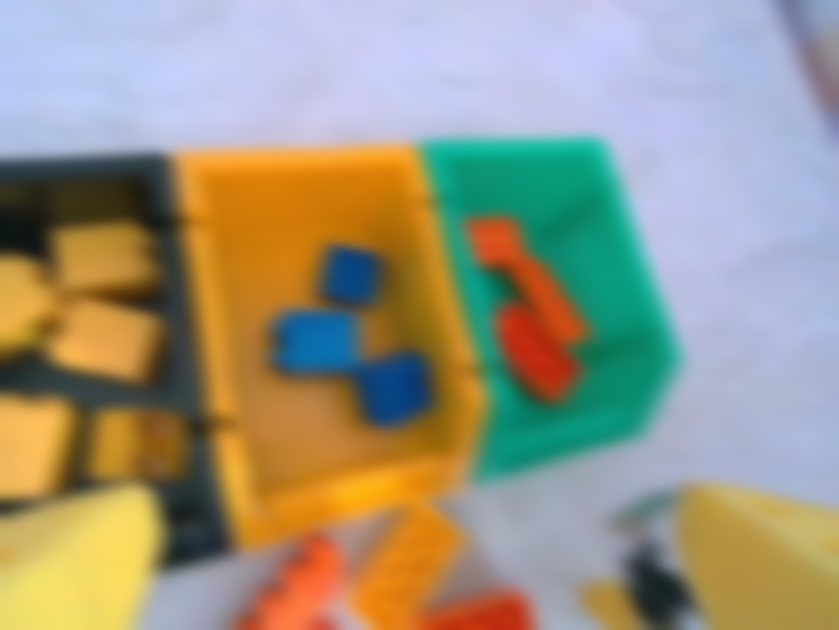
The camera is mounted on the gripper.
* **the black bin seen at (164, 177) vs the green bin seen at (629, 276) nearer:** The black bin
